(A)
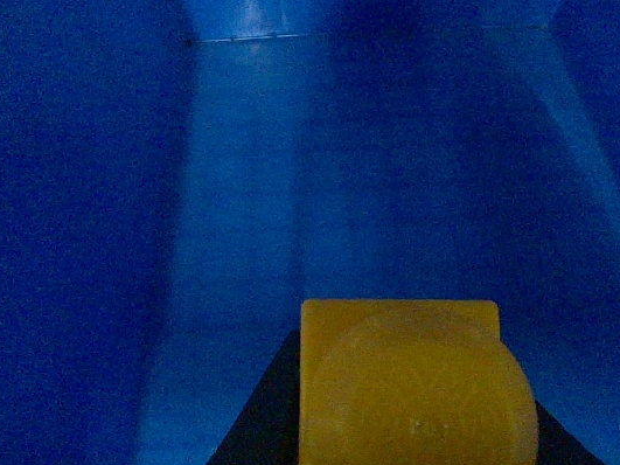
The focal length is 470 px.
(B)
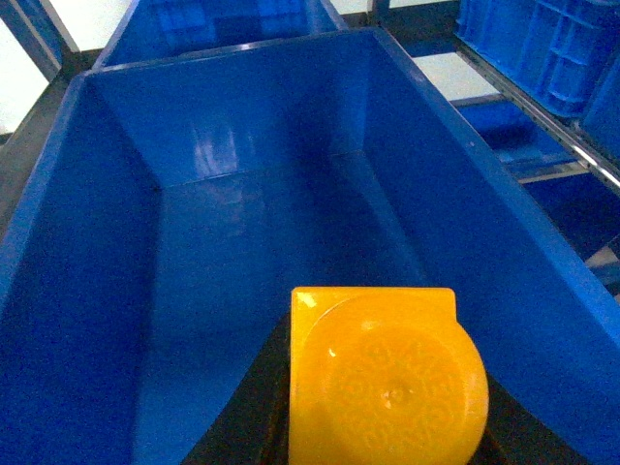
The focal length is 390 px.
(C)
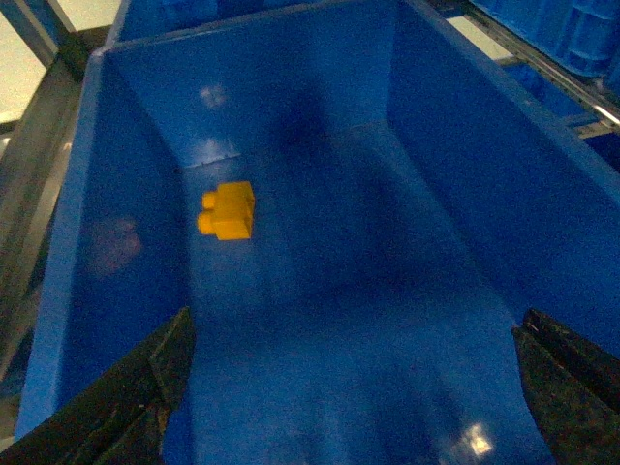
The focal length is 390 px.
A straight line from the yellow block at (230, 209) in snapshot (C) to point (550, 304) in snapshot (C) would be 325 mm long.
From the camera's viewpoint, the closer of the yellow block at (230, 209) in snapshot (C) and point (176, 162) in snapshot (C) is the yellow block at (230, 209) in snapshot (C).
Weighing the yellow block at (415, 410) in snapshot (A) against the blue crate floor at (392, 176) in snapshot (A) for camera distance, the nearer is the yellow block.
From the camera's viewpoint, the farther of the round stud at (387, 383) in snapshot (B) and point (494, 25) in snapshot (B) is point (494, 25) in snapshot (B).
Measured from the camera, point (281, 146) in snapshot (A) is 341 mm away.
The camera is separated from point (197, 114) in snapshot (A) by 362 mm.
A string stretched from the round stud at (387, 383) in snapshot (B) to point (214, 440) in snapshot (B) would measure 29 mm.
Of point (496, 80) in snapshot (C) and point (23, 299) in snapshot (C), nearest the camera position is point (496, 80) in snapshot (C).
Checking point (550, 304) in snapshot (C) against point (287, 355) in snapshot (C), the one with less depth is point (550, 304) in snapshot (C).
